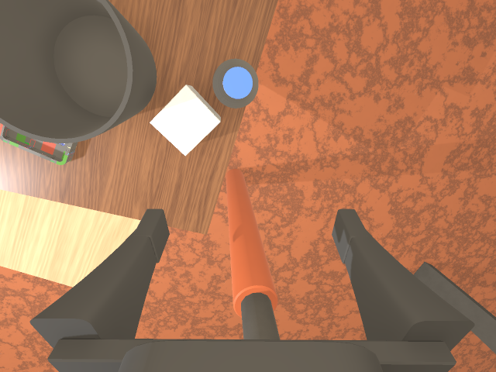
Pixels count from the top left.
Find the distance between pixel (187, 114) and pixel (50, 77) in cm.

18.5

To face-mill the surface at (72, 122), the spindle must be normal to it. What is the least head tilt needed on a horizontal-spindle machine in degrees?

4

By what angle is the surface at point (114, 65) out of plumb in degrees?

90

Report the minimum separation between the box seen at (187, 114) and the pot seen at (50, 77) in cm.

1.9

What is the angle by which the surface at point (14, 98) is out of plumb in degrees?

4

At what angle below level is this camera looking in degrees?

69

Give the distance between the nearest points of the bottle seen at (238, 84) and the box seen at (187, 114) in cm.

1.7

